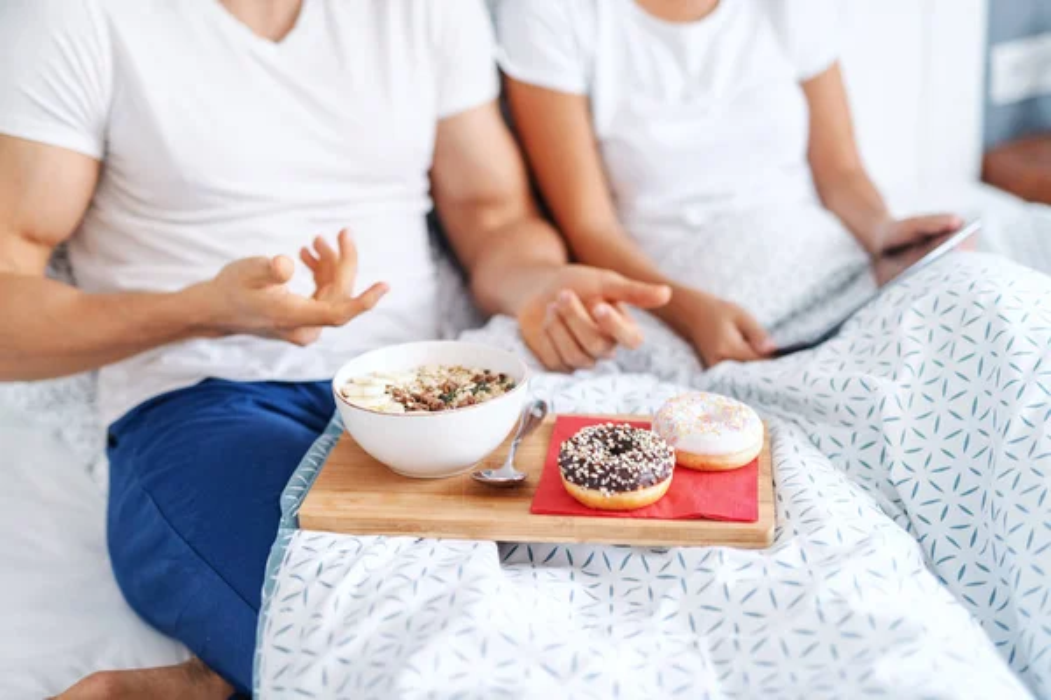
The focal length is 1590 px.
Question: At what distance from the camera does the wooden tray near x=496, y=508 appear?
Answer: It's roughly 1.22m from the lens.

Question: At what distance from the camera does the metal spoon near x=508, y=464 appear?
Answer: It's roughly 1.26m from the lens.

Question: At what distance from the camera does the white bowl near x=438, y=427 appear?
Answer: It's roughly 1.22m from the lens.

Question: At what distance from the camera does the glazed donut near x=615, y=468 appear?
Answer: It's roughly 1.20m from the lens.

